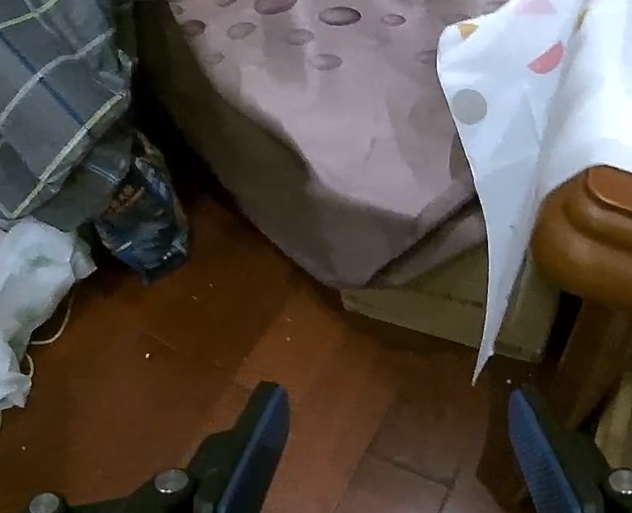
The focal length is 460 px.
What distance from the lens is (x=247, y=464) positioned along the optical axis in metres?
0.09

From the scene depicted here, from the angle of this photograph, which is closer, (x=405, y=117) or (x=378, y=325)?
(x=405, y=117)

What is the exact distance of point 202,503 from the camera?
74 mm

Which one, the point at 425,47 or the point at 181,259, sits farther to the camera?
the point at 181,259

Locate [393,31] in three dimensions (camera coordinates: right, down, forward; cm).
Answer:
(7.3, -23.6, 43.7)

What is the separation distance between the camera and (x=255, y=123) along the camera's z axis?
539mm

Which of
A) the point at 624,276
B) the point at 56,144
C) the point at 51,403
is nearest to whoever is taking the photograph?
the point at 624,276

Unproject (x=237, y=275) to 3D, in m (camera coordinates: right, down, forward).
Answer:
(-0.135, 0.031, 0.780)

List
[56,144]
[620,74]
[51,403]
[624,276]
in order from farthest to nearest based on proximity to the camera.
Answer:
[51,403]
[56,144]
[620,74]
[624,276]

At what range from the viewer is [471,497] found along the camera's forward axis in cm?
46.7

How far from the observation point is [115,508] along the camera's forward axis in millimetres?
75

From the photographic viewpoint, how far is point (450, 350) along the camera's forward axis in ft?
1.97

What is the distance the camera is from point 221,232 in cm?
85.9

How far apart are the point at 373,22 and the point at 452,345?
0.43 metres

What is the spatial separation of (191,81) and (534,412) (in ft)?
2.11

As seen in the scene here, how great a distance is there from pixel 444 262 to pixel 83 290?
0.73 metres

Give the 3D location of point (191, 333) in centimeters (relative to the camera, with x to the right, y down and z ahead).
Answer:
(-20.4, 12.3, 72.3)

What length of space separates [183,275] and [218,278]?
0.08m

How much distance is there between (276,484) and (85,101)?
1.908 feet

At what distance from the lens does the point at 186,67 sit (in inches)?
23.72

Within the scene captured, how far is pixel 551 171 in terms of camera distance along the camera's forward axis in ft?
0.44

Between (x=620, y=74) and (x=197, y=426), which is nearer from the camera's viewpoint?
(x=620, y=74)

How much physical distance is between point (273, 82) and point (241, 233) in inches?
15.15
